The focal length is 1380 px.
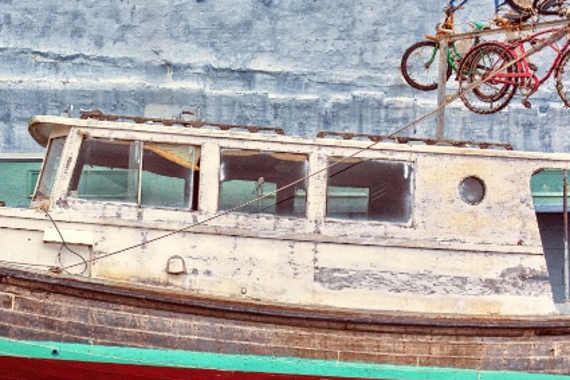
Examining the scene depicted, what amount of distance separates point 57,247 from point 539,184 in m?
5.32

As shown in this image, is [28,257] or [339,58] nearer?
[28,257]

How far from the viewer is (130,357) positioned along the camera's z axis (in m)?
11.0

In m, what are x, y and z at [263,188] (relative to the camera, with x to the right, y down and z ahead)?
(-0.18, -0.01, 11.65)

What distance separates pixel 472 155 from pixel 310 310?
2085 millimetres

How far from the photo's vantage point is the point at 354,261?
11.6m

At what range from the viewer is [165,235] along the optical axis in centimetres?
1133

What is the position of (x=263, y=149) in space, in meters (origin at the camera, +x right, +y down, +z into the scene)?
(-0.18, -0.34, 11.63)

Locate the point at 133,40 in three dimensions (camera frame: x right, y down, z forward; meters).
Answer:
(-1.56, -1.53, 14.21)

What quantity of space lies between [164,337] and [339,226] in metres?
1.79

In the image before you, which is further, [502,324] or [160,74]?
[160,74]

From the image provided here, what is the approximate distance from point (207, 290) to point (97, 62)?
378cm

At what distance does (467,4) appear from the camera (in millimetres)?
14735

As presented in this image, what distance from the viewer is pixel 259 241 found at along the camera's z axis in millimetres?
11462

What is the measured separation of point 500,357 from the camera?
1169 cm

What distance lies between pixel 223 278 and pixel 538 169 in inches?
117

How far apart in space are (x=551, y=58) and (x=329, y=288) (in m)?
4.57

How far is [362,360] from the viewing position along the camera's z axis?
11.4 metres

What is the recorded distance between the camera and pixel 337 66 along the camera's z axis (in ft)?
47.3

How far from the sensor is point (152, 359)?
36.1ft

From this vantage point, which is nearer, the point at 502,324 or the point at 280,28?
the point at 502,324
